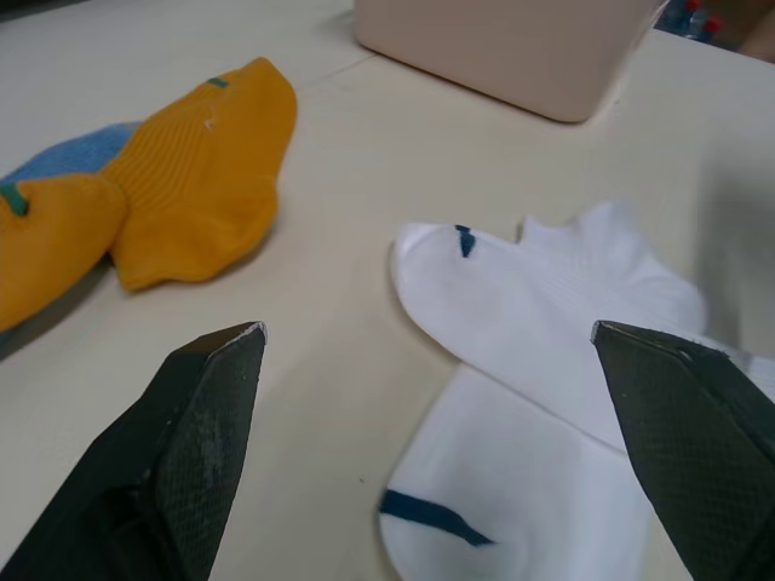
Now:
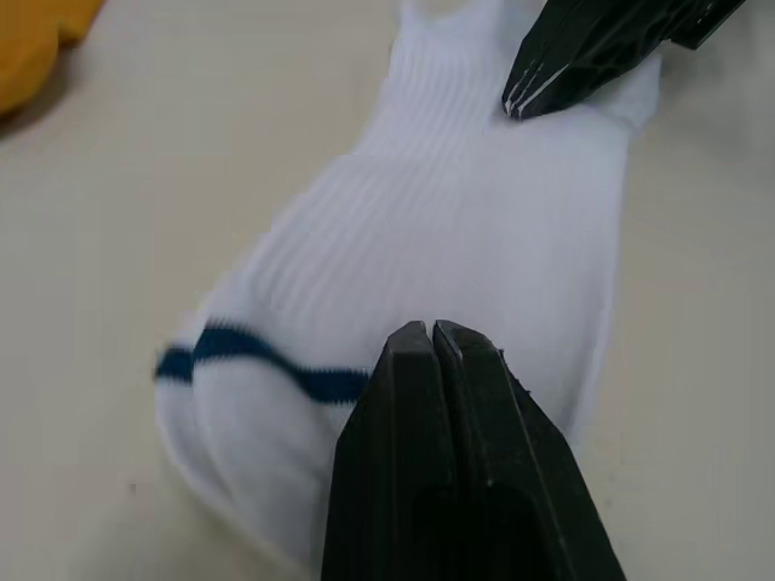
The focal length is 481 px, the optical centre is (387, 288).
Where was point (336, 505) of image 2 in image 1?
on the gripper
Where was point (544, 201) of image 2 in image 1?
hidden
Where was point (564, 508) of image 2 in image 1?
on the gripper
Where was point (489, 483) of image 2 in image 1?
out of view
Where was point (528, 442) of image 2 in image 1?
on the gripper
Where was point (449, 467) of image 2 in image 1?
on the gripper
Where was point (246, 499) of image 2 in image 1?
out of view
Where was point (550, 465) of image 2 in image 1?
on the gripper
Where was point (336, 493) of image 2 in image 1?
on the gripper
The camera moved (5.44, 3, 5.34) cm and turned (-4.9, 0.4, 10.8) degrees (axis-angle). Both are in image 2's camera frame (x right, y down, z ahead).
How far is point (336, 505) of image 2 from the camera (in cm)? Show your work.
In image 1: it moves with the camera, so can't triangulate
Depth: about 6.2 cm
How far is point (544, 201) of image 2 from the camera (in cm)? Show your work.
In image 1: hidden, so can't triangulate
Depth: about 12.8 cm
